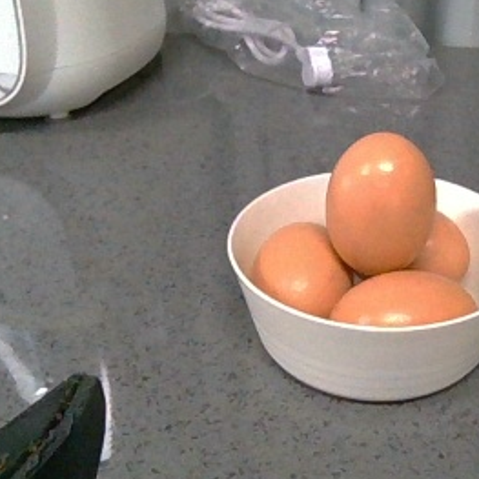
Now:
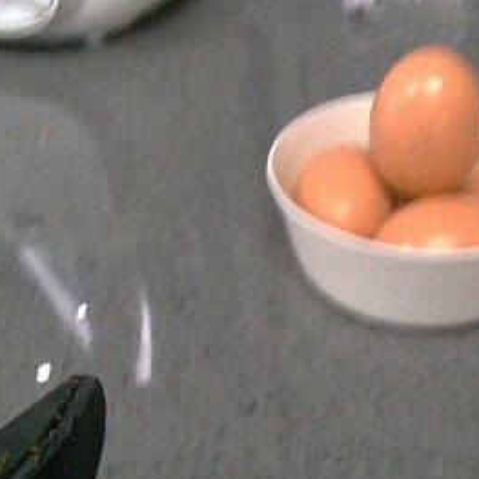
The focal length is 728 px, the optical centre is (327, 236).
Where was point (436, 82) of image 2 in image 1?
[387, 166]
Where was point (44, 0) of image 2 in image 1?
[8, 83]
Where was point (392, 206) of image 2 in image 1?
[348, 284]
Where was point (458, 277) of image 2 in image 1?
[412, 352]
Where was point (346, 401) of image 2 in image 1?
[306, 478]
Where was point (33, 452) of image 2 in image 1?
on the gripper
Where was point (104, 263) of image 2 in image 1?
[65, 343]
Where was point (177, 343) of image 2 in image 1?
[138, 423]
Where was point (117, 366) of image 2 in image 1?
hidden
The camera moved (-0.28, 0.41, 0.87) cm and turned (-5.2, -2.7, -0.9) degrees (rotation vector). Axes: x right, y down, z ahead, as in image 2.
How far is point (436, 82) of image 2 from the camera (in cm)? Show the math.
Same point in image 1: (387, 166)
Lens distortion: small
Without the rotation = (387, 166) rotated by (5.2, 2.7, 0.9) degrees = (424, 99)
Parallax in y = 99 - 82 = 17 px
Pixels from centre = 99 - 236 = -137 px
Depth = (focal length * move down - pixels from centre * move ahead) / parallax = (728 * 0.41 - (-137) * 0.87) / 17 = (298.48 - (-119.19)) / 17 = 417.67 / 17 = 24.6 cm
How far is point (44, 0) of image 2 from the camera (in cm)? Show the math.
Same point in image 1: (8, 83)
Lens distortion: small
Without the rotation = (8, 83) rotated by (5.2, 2.7, 0.9) degrees = (44, 11)
Parallax in y = 11 - 0 = 11 px
Pixels from centre = 11 - 236 = -225 px
Depth = (focal length * move down - pixels from centre * move ahead) / parallax = (728 * 0.41 - (-225) * 0.87) / 11 = (298.48 - (-195.75)) / 11 = 494.23 / 11 = 44.9 cm
